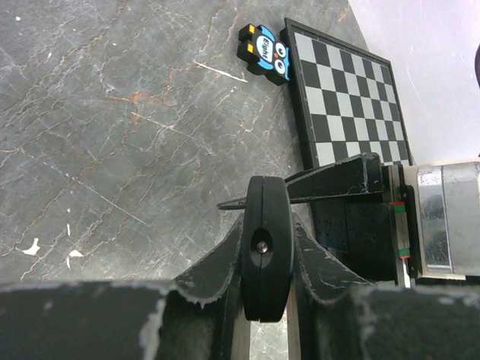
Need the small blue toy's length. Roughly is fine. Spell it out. three inches
